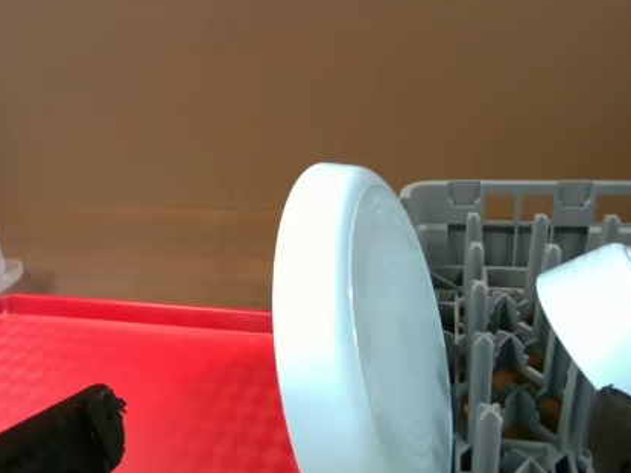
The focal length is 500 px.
**Question:** Given the spot at (169, 311) and the spot at (183, 282), return the one closer to the camera. Answer in a sentence.
**Answer:** Looking at the spot at (169, 311) and the spot at (183, 282), what sits nearer the lens is the spot at (169, 311).

**Question:** The spot at (22, 321) nearer to the lens than the spot at (554, 256)?
**Answer:** No

**Question:** distance from camera to the spot at (199, 222) (m)? Answer in a sentence.
**Answer:** The distance from the camera to the spot at (199, 222) is 0.686 m.

**Question:** Which is the closer of the two, the spot at (266, 213) or the spot at (522, 333)? Answer in a sentence.
**Answer:** Of the two, the spot at (266, 213) and the spot at (522, 333), the one nearest the camera is the spot at (522, 333).

